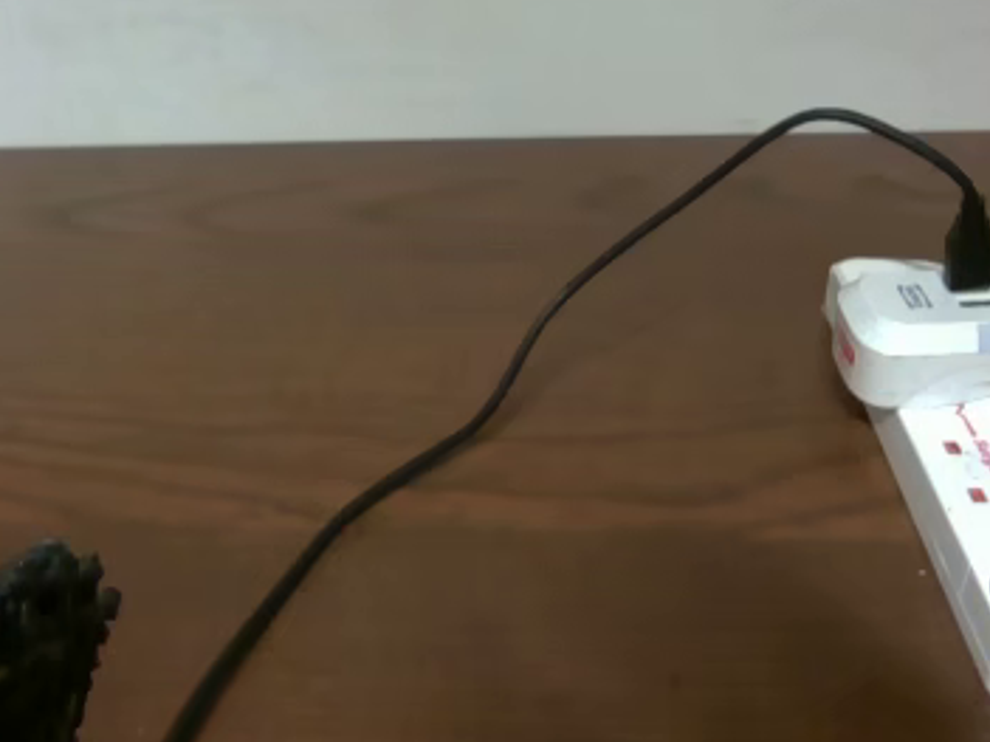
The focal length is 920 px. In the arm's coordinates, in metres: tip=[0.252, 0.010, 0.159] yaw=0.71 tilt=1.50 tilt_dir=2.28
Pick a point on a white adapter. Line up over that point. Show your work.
White adapter: at (937, 348)
Where the gripper would land: below the picture
Offset right in the picture ~ 0.143 m
Offset up in the picture ~ 0.195 m
Picture right, in the arm's axes = (cos(yaw), sin(yaw)) = (cos(0.71), sin(0.71)) = (0.758, 0.652)
Picture up, in the arm's axes = (-sin(yaw), cos(yaw)) = (-0.652, 0.758)
Move = offset right * picture right + offset up * picture up = 0.143 * (0.758, 0.652) + 0.195 * (-0.652, 0.758) = (-0.019, 0.241) m
Target = tip + move = (0.252, 0.010) + (-0.019, 0.241) = (0.233, 0.251) m
Length of the move = sqrt((-0.019)**2 + 0.241**2) = 0.242 m
Lined up before moving (within 0.02 m)? 0.242 >= 0.02, so no
